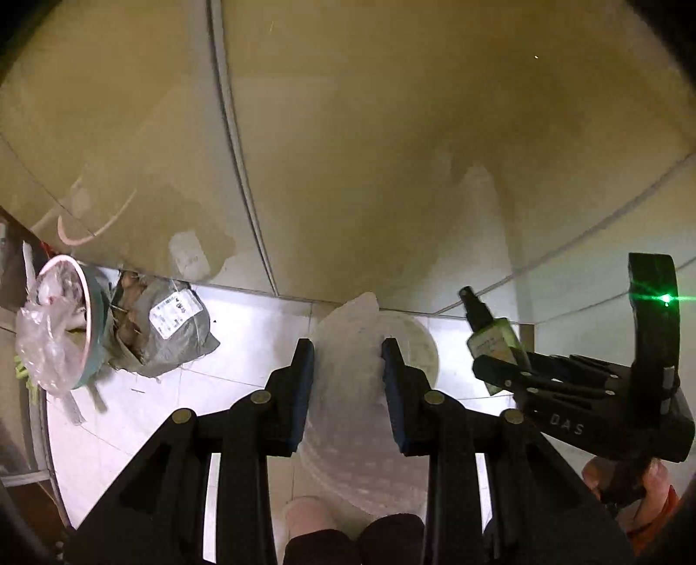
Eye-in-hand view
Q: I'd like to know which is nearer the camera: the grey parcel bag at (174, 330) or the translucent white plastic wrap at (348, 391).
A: translucent white plastic wrap
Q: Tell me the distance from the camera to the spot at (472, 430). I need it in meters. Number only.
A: 0.060
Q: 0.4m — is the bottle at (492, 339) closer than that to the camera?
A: yes
